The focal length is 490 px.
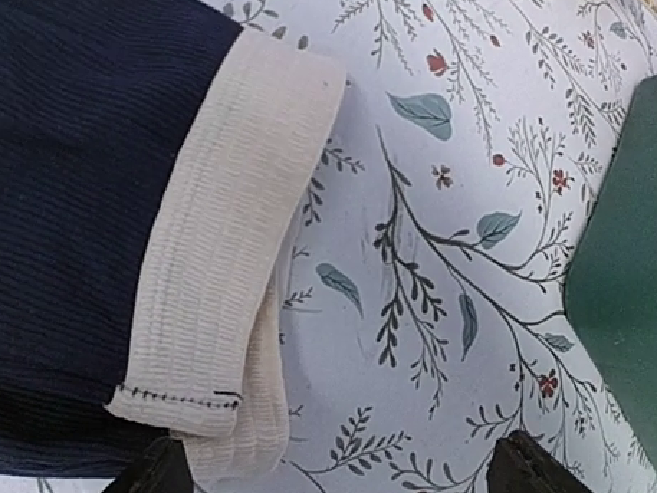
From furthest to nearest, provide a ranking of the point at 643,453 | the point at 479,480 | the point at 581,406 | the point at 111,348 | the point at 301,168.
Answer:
the point at 643,453 > the point at 581,406 > the point at 479,480 > the point at 301,168 > the point at 111,348

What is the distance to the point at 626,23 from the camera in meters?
0.304

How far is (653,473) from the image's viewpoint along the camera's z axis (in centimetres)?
30.9

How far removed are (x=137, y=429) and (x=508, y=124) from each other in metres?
0.198

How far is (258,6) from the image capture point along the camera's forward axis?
15.4 cm

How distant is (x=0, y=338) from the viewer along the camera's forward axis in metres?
0.094

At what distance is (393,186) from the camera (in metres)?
0.180

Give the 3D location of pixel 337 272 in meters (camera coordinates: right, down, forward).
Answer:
(0.003, 0.009, 0.167)

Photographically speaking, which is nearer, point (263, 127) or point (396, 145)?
point (263, 127)

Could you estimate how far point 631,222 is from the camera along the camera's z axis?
0.711ft

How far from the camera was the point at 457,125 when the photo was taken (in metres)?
0.199

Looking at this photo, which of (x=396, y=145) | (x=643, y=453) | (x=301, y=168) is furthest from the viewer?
(x=643, y=453)

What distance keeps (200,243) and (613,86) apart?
294mm

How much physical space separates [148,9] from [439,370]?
16.5 cm

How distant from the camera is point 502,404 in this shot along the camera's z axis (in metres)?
0.209

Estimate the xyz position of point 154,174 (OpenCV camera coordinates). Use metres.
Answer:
(-0.043, -0.017, 0.115)

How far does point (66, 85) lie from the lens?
104 millimetres

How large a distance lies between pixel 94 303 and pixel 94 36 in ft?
0.225

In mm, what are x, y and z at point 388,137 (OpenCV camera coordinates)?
(23, -41, 180)

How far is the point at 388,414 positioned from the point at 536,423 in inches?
3.88

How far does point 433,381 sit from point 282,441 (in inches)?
2.96

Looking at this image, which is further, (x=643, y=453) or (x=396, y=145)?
(x=643, y=453)

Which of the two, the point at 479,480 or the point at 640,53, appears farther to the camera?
the point at 640,53
